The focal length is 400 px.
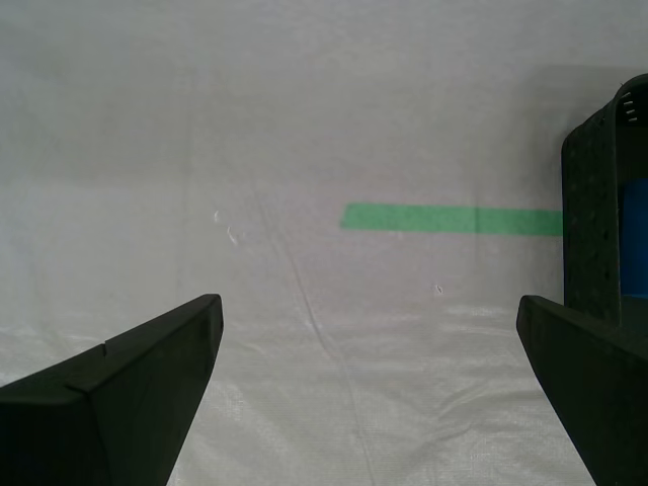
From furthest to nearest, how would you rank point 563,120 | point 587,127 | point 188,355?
1. point 563,120
2. point 587,127
3. point 188,355

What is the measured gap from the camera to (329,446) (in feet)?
0.922

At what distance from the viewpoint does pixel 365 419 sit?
28.3cm

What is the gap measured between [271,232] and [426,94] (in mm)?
160

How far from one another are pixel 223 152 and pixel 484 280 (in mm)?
218

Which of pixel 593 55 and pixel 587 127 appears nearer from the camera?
pixel 587 127

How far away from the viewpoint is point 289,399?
284 mm

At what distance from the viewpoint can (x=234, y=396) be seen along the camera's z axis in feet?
0.932

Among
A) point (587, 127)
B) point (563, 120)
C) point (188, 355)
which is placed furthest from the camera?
point (563, 120)

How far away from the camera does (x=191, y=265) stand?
0.294m

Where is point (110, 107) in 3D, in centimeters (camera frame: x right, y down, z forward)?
(-17.2, -10.8, 30.7)

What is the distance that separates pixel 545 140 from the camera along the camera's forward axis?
30.4 cm

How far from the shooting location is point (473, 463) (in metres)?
0.282

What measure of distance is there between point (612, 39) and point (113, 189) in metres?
0.407

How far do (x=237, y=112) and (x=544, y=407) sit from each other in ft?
1.038

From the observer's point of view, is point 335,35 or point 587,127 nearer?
point 587,127

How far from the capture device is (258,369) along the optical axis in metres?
0.286

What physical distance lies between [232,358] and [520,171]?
257 mm

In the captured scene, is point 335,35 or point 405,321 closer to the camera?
point 405,321

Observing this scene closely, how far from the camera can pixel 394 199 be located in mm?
299

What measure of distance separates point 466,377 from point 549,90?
9.05 inches

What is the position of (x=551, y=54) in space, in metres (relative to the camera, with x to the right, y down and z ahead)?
(0.174, -0.153, 0.312)

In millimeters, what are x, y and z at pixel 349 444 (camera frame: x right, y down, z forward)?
(13, 141, 281)
